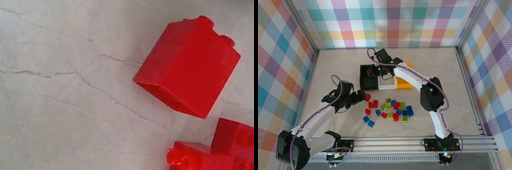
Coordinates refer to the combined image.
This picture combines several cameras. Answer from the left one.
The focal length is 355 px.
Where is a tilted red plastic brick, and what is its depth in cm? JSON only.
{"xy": [187, 66], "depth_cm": 16.8}
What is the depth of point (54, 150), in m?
0.173
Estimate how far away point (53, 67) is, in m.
0.170
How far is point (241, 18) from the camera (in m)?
0.218
